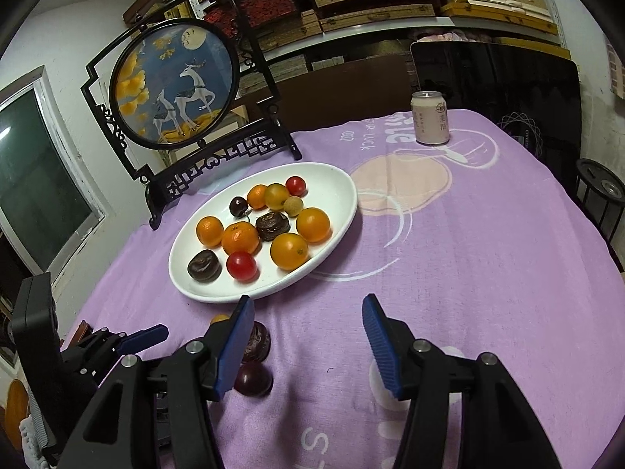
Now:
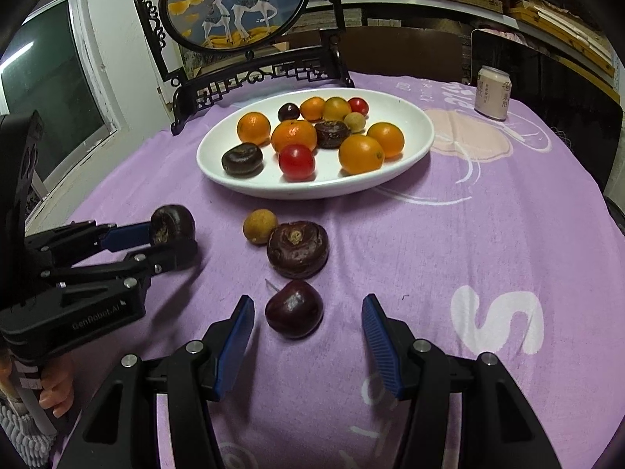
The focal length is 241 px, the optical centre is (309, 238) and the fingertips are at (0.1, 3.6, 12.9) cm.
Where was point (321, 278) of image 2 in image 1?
[267, 363]
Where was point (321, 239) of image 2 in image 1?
[259, 335]
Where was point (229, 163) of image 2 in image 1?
[193, 273]
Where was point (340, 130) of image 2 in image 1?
[276, 223]
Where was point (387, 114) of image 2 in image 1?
[322, 186]
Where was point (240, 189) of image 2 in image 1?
[201, 301]
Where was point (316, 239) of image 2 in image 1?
[256, 336]
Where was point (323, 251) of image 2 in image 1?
[262, 344]
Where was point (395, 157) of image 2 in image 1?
[324, 239]
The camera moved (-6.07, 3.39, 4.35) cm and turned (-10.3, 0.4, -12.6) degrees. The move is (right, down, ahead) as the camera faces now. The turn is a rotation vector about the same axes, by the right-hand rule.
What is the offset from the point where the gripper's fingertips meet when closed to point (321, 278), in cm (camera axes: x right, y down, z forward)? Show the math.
Same point in image 1: (267, 363)
Lens distortion: too large to triangulate
Estimated depth ≈ 14.7 cm
Right of the camera = (x - centre x) · depth / focal length = (321 - 309) · 14.7 / 241 = 0.7 cm
Down from the camera = (y - centre y) · depth / focal length = (278 - 238) · 14.7 / 241 = 2.4 cm
Offset = (right, down, depth) - fingertips = (0.7, 2.4, 14.7) - (0.1, 3.6, 12.9) = (0.6, -1.2, 1.8) cm
Between the fingers? no
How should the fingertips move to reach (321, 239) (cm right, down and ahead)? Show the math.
Same point in image 1: (259, 335)
Lens distortion: small
Corrected for the turn = (259, 335) rotated by (10.3, -0.4, 12.6) degrees = (245, 276)
Disparity in x = 245 - 321 = -76 px
Pixels from centre = 245 - 309 = -64 px
Depth = (focal length · move right - pixels from centre · move ahead) / disparity = (241 · (-6.07) - (-64) · 4.35) / (-76) = (-1462.87 - (-278.4)) / (-76) = -1184.47 / (-76) = 15.6 cm
Right of the camera = (x - centre x) · depth / focal length = (321 - 309) · 15.6 / 241 = 0.8 cm
Down from the camera = (y - centre y) · depth / focal length = (239 - 238) · 15.6 / 241 = 0.1 cm
Offset = (right, down, depth) - fingertips = (0.8, 0.1, 15.6) - (0.1, 3.6, 12.9) = (0.7, -3.5, 2.7) cm
Between the fingers? no
